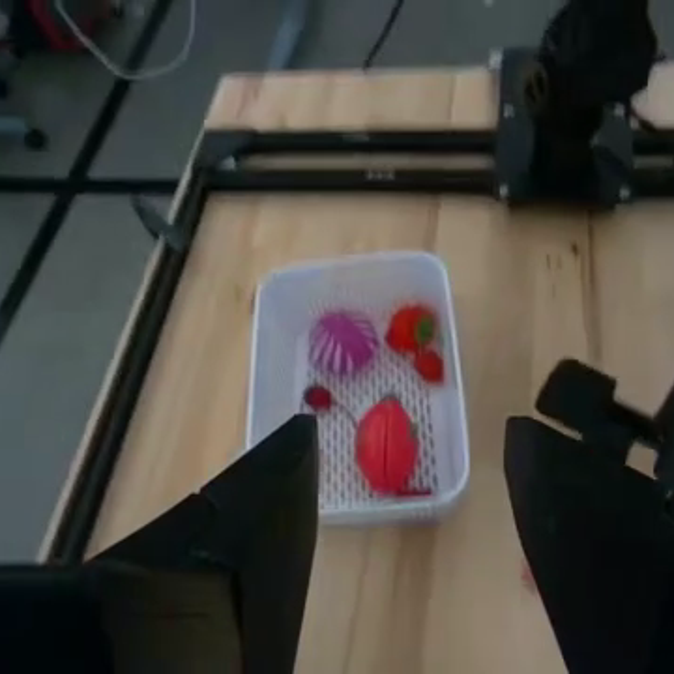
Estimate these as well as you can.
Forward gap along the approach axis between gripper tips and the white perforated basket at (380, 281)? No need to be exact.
39 centimetres
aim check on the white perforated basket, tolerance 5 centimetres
no
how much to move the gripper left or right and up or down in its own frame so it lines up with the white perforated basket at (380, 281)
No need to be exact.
right 1 centimetre, down 7 centimetres
